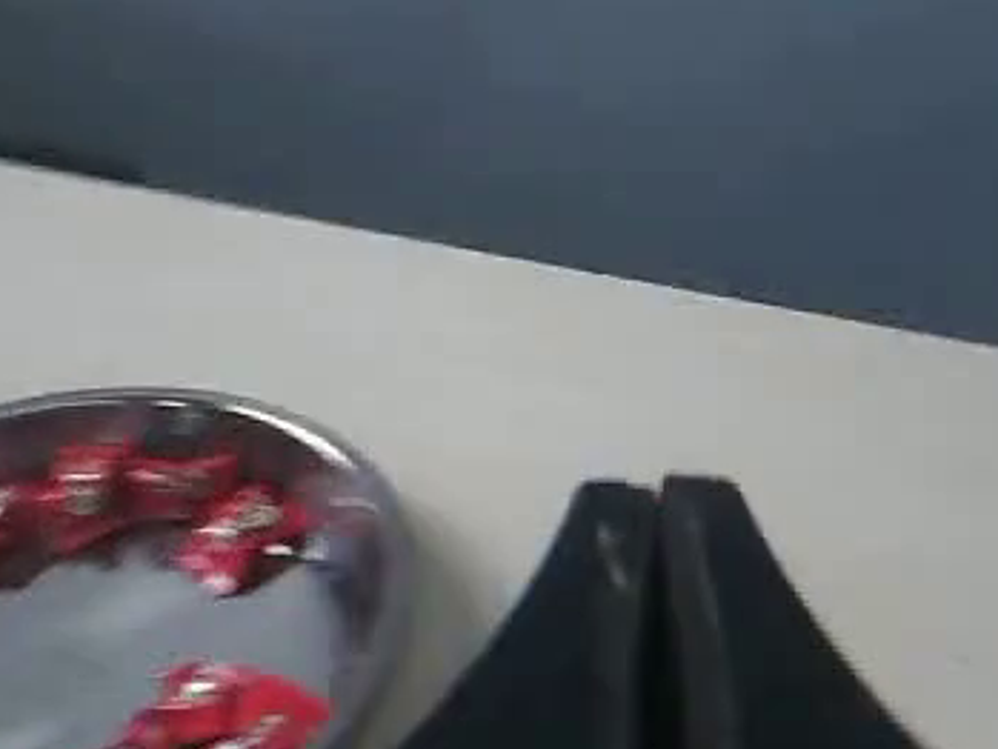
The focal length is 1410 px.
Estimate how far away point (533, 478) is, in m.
0.557
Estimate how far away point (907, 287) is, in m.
0.906
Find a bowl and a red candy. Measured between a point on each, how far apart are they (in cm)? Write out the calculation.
Bowl: pixel (47, 664), depth ≈ 46.3 cm
Red candy: pixel (250, 533), depth ≈ 50.9 cm
Gap across the image ≈ 6.1 cm
Depth gap = 50.9 - 46.3 = 4.6 cm
Total distance = sqrt(gap across the image^2 + depth gap^2) = sqrt(6.1^2 + 4.6^2) = 7.6 cm
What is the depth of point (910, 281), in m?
0.904
